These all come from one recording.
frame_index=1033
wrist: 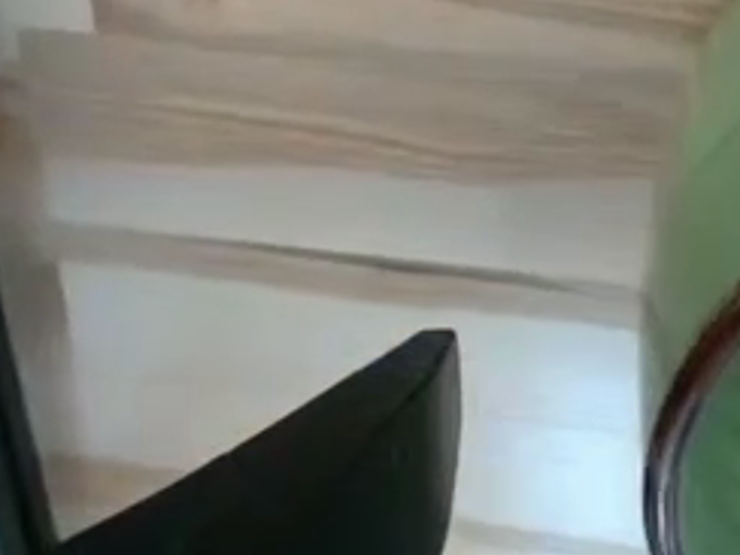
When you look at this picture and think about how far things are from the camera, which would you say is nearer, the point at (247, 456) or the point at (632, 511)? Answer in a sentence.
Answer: The point at (247, 456) is in front.
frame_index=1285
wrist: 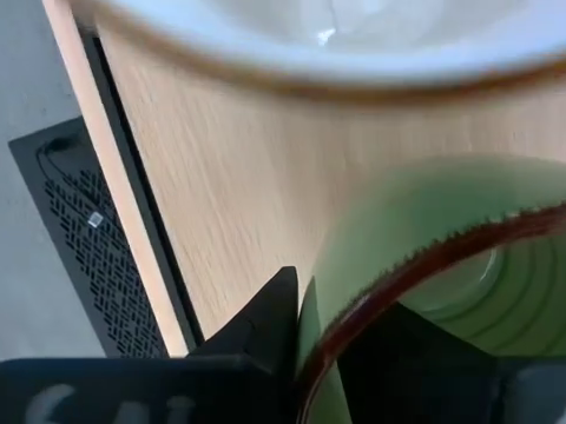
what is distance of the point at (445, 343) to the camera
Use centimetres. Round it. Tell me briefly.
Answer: 6 centimeters, roughly.
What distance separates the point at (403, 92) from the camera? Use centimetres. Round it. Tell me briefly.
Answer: Close to 16 centimeters.
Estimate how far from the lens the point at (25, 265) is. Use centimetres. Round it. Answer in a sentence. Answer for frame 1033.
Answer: I'd say 24 centimeters.
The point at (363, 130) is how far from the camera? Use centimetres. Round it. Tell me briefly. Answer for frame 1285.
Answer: Maybe 16 centimeters.
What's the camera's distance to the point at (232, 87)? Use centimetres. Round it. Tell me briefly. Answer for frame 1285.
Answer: Around 17 centimeters.
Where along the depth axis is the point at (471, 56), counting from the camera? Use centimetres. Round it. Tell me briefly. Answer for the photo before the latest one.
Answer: About 18 centimeters from the camera.
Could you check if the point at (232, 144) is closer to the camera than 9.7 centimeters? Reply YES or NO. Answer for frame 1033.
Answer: NO
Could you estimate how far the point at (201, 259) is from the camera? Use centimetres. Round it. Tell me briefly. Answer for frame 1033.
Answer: Looks like 23 centimeters.
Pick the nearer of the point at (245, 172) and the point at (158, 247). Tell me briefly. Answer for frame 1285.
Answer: Closer: the point at (245, 172)
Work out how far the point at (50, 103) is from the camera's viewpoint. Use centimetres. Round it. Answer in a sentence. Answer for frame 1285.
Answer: It's 112 centimeters away.
